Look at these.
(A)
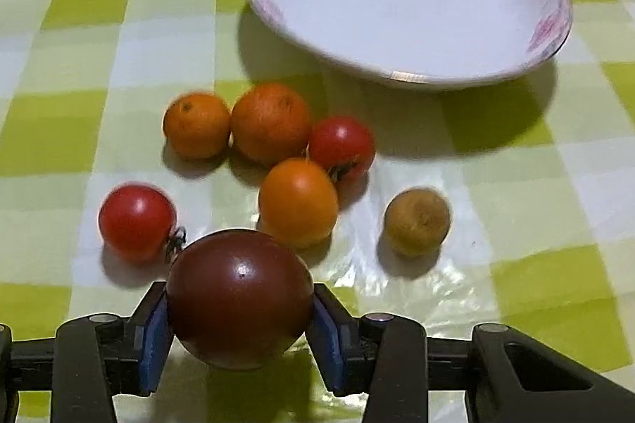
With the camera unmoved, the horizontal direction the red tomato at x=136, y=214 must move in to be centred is right.
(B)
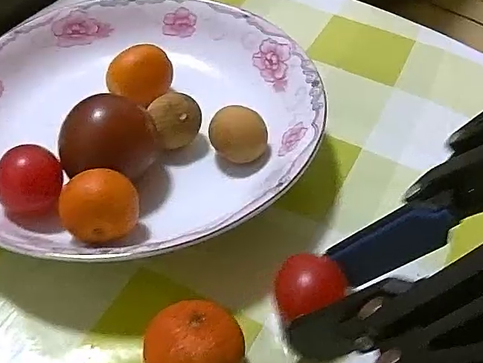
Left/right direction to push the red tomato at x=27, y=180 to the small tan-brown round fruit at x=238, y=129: right.
